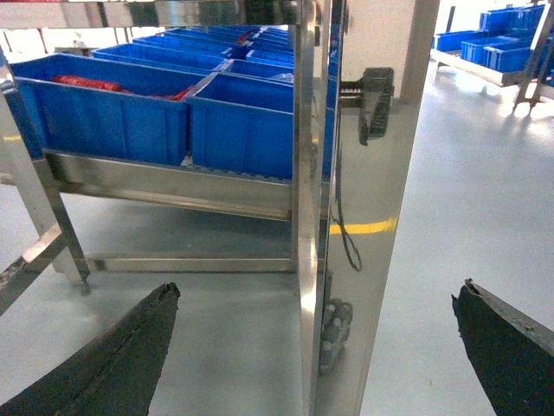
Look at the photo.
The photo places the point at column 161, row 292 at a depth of 9.6 centimeters.
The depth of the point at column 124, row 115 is 81.6 centimeters.
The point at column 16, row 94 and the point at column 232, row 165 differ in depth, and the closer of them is the point at column 16, row 94.
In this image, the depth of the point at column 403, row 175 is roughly 17.1 centimeters.
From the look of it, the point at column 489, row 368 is 8.6 centimeters from the camera.
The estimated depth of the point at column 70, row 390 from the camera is 6.5 centimeters.
